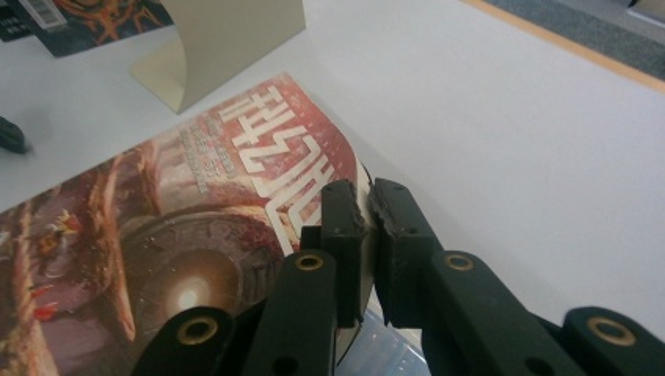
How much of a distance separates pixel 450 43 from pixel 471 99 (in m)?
0.07

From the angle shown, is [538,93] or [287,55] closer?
[538,93]

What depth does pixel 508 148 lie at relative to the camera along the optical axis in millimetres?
221

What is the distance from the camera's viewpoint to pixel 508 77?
0.25 metres

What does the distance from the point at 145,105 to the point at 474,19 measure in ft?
0.93

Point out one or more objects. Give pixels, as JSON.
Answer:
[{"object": "red magazine", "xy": [156, 235]}]

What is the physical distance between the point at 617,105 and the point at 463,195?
5.32 inches

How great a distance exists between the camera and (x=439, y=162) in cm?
21.9

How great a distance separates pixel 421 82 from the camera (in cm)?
25.8

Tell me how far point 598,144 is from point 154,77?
330mm

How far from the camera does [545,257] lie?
0.18 metres

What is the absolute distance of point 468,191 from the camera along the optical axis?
206 mm

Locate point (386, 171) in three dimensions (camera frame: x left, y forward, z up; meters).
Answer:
(-0.035, 0.218, 0.010)

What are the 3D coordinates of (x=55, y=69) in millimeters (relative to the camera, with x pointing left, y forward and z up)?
(244, 298, 104)

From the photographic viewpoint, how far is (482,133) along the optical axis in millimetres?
228

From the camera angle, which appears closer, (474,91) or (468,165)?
(468,165)

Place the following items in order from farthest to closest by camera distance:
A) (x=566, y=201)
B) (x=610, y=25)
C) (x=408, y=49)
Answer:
1. (x=610, y=25)
2. (x=408, y=49)
3. (x=566, y=201)

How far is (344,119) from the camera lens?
0.24 meters
